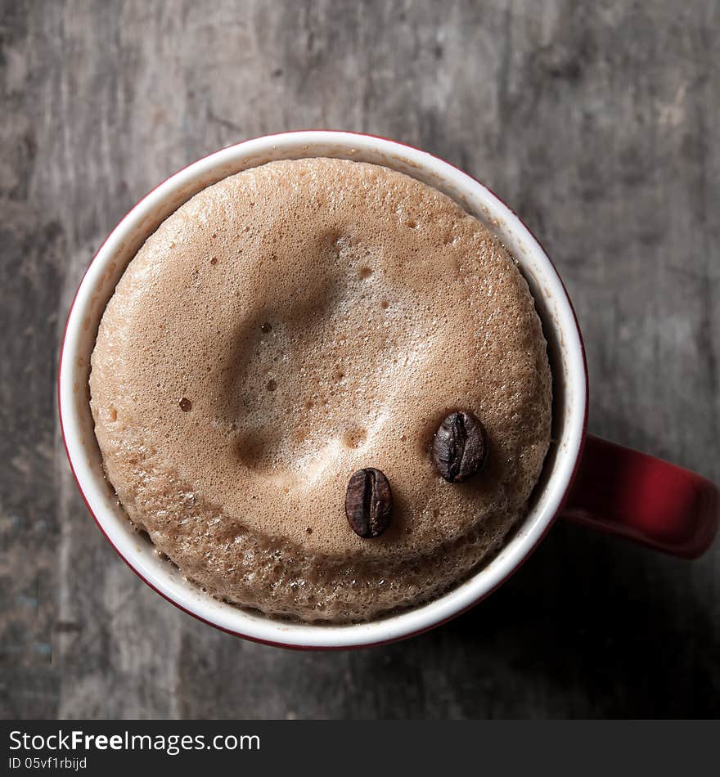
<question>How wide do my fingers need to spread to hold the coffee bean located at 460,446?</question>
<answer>0.8 centimetres</answer>
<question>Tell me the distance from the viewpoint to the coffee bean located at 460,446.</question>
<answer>20.5 centimetres</answer>
